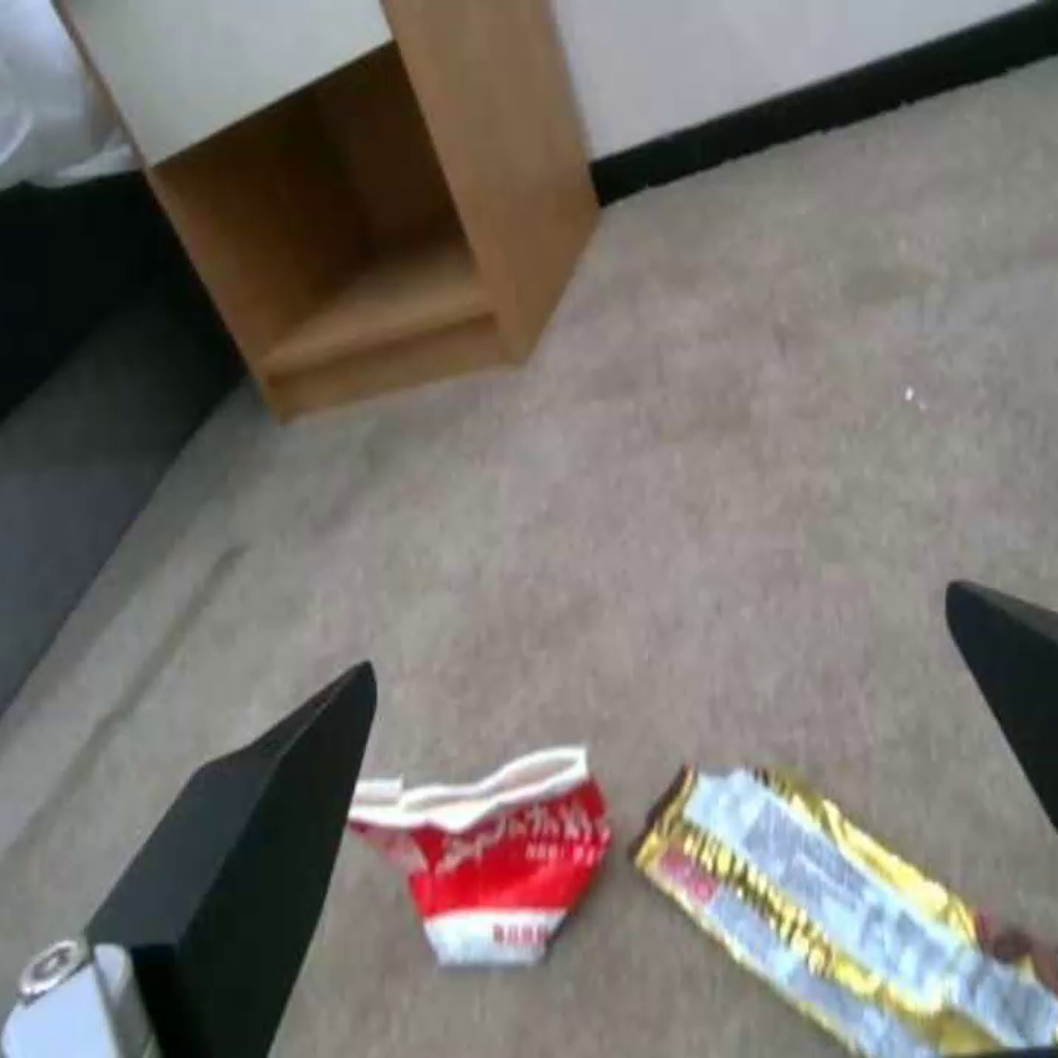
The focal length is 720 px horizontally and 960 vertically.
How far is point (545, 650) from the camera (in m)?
0.501
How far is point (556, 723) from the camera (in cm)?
45.6
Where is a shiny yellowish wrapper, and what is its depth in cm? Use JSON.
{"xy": [850, 913], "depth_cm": 31.8}
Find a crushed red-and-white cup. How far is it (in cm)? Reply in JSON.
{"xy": [497, 844], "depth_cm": 37.8}
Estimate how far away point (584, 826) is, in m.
0.356
